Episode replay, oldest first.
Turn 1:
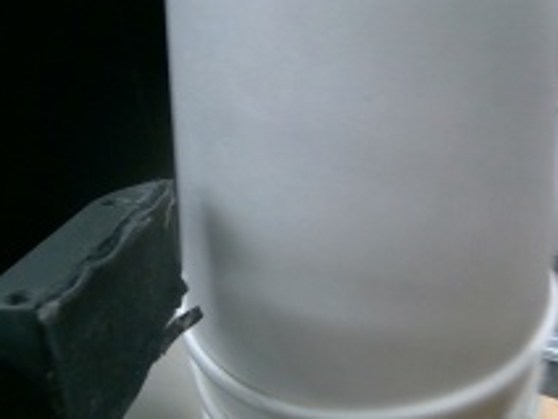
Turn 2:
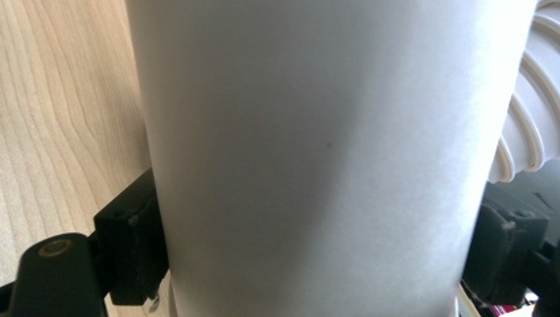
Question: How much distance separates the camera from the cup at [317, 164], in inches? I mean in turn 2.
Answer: 1.8

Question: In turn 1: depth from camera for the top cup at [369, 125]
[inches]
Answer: 3.6

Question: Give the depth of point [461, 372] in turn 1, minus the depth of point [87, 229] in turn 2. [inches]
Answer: -2.0

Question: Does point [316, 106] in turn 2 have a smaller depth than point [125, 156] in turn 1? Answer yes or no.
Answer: Yes

